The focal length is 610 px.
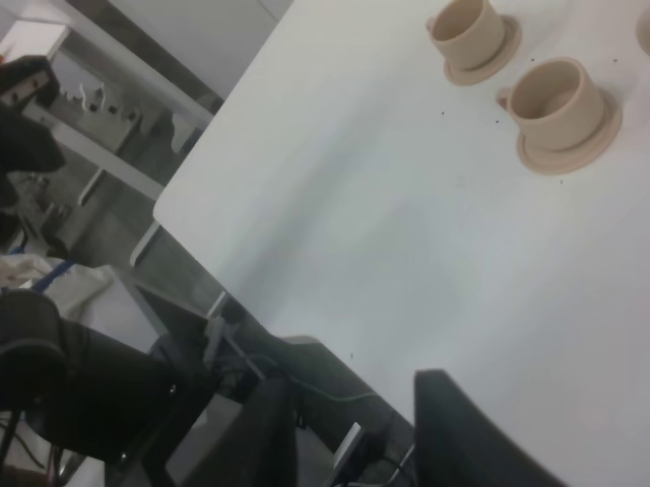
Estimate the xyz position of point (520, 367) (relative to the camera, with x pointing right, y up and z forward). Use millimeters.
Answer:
(122, -74, 380)

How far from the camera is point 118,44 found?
2.264 m

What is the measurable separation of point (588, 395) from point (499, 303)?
3.38 inches

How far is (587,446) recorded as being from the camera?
332 millimetres

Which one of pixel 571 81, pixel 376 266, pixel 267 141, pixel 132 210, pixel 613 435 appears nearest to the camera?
pixel 613 435

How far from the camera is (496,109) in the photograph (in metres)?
0.510

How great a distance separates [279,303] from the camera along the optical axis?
570 mm

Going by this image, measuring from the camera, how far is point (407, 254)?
49.2 cm

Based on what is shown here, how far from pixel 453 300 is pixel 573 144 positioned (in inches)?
5.28

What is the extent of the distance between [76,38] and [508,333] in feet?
7.396

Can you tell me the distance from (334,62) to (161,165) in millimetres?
2156

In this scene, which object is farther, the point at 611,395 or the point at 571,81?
the point at 571,81

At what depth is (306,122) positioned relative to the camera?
711 mm

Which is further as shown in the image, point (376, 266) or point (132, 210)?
point (132, 210)

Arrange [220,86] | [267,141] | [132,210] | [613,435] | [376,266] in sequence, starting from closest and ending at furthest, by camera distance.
[613,435], [376,266], [267,141], [220,86], [132,210]

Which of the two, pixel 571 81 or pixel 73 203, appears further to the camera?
pixel 73 203

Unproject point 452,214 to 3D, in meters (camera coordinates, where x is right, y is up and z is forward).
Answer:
(0.102, 0.026, 0.482)

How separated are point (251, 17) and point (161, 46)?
18.30 inches

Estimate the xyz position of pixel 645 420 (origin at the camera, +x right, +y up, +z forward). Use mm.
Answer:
(167, -90, 319)

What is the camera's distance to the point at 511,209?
445 millimetres

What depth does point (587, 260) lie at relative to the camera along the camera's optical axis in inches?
15.15

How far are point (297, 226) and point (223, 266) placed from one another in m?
0.107

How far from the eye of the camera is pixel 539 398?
362mm
